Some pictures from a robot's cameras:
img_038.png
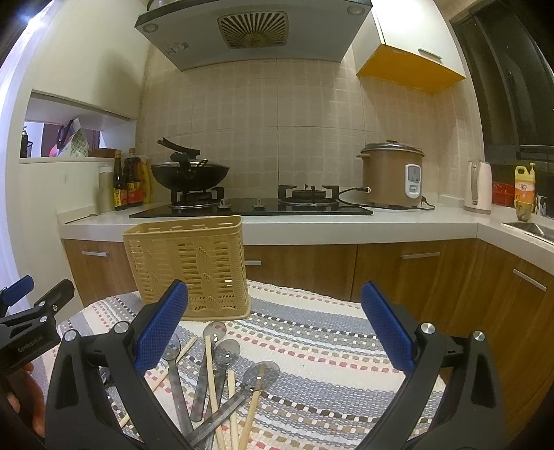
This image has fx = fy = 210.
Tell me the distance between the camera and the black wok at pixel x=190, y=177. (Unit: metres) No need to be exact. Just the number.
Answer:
0.64
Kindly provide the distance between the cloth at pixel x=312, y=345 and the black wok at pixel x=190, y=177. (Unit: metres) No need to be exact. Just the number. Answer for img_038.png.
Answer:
0.61
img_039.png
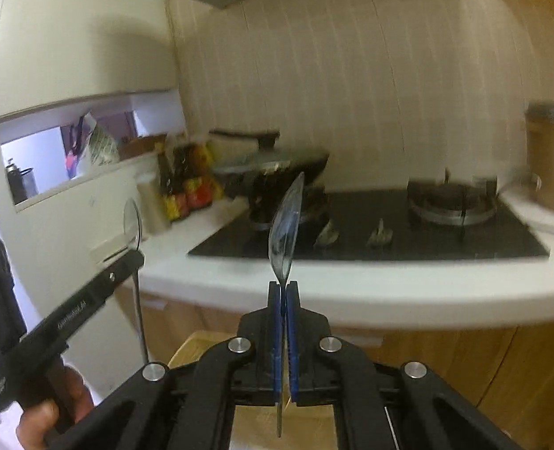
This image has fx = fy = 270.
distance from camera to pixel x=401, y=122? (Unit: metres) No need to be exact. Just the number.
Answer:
0.74
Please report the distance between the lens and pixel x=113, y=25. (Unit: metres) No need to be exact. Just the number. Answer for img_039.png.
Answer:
0.64
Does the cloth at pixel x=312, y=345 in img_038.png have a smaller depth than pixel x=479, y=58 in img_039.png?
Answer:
yes
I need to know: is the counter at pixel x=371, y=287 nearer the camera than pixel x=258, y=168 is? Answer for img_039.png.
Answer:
yes
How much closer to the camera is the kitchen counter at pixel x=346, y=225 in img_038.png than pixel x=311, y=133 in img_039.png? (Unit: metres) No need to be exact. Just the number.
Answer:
0.42
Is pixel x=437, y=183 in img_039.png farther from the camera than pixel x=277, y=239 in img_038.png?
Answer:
yes
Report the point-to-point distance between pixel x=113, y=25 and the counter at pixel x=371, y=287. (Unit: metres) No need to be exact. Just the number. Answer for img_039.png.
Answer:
1.11
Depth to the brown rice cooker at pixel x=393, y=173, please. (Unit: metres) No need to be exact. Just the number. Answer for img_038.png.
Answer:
0.68
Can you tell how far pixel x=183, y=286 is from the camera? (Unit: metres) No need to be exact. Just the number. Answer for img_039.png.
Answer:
0.50
